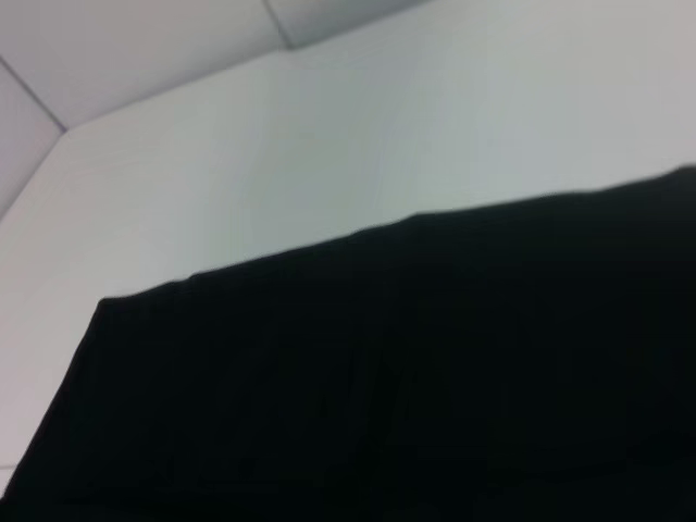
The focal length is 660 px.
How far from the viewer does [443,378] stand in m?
0.40

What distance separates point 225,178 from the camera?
69.7 cm

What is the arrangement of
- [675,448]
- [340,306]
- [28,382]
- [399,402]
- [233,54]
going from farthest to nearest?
[233,54], [28,382], [340,306], [399,402], [675,448]

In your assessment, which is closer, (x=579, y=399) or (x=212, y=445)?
(x=579, y=399)

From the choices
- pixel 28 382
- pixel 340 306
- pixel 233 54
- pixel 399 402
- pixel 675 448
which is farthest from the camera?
pixel 233 54

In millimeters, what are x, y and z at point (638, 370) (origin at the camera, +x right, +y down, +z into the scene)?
(150, 57, 352)

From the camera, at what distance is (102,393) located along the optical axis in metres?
0.54

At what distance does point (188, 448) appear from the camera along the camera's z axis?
457mm

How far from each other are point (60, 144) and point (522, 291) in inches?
31.89

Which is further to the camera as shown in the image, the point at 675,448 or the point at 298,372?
the point at 298,372

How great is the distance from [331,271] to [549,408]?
0.699 ft

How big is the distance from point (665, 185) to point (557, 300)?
0.11m

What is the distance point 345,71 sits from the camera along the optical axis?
0.75 metres

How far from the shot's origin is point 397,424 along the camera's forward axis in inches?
15.52

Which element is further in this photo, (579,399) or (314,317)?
(314,317)

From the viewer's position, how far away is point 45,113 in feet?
3.23

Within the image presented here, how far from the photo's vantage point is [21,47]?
0.91 metres

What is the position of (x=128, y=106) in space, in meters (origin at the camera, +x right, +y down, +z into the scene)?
(-0.330, -0.229, 0.970)

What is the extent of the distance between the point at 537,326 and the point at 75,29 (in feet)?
2.50

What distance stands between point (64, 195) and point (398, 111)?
0.47 metres

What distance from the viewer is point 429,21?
0.74 meters

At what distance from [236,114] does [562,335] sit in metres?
0.53

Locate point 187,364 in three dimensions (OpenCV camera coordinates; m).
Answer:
(-0.131, 0.080, 0.517)
